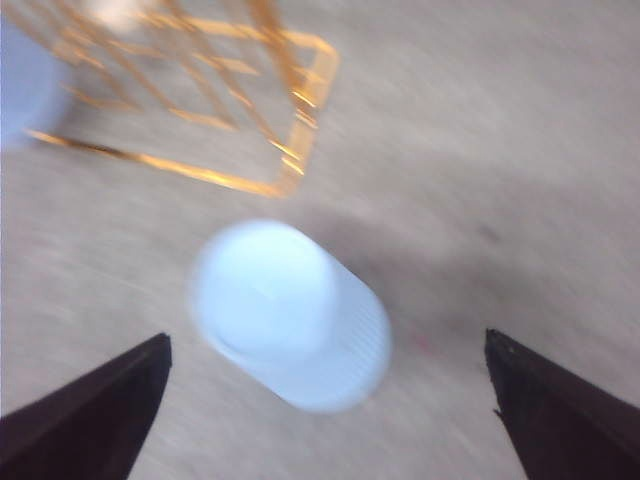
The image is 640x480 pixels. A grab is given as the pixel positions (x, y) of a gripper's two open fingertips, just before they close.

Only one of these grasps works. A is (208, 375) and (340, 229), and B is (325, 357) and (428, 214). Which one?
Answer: A

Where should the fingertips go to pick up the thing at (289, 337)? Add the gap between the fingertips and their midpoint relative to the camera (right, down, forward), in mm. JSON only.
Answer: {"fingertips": [[244, 393], [342, 242]], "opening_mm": 79, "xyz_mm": [-15, 34, 202]}

